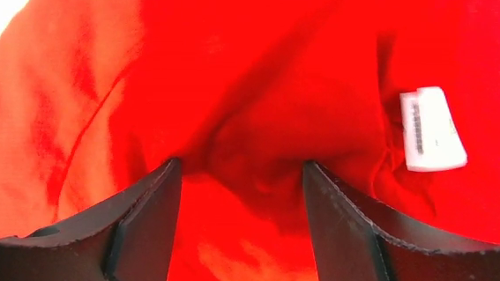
Prompt: Please provide the camera-relative position of the label as an (x, y, z) triple in centimetres, using the convention x forward, y right, z down.
Response: (12.2, 6.7, 0.8)

